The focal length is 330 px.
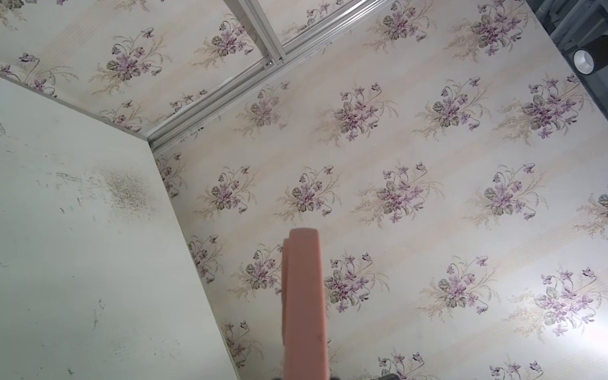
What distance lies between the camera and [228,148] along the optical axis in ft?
2.93

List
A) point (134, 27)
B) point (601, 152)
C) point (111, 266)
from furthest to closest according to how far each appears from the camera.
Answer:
point (601, 152), point (134, 27), point (111, 266)

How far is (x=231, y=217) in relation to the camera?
0.86m

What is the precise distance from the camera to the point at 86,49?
2.030ft

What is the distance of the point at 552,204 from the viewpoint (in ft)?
2.35

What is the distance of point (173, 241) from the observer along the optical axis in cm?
73.9

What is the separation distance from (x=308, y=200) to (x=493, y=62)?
0.53 meters

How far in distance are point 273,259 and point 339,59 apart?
50.1 centimetres

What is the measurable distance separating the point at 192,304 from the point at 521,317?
69.7 centimetres

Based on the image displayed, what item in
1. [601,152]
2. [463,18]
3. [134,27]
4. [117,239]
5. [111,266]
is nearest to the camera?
[111,266]

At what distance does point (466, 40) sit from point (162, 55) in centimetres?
68.9

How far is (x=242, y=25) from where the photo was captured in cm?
75.7

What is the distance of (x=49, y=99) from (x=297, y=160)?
19.96 inches

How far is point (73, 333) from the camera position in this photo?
42.8 cm

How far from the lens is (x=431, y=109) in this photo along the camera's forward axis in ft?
2.62

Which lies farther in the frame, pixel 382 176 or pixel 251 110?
pixel 251 110

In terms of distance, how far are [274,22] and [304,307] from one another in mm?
804

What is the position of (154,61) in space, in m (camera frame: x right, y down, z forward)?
(-0.317, -0.254, 0.721)

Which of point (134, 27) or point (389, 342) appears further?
point (389, 342)

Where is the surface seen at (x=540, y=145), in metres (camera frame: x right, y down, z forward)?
(0.523, -0.092, 0.739)

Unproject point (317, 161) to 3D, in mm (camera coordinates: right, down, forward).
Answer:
(32, -65, 840)

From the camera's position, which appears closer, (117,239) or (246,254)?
(117,239)

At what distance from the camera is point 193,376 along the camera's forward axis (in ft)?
1.94
